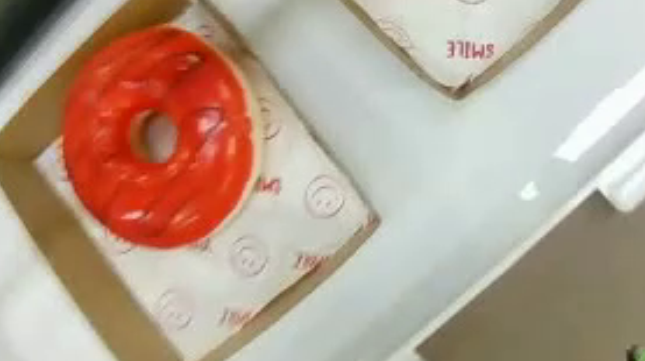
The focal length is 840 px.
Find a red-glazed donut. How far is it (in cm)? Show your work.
Pixel: (164, 206)
Edges: (160, 26), (160, 248)
Size in pixels = 248 - 26 = 222 px
True size: about 9.2 cm
Distance from the camera = focal length * true size / size in pixels = 840 * 9.2 / 222 = 34.8 cm
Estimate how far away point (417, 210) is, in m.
0.347
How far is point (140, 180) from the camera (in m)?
0.341
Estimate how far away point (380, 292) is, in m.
0.351
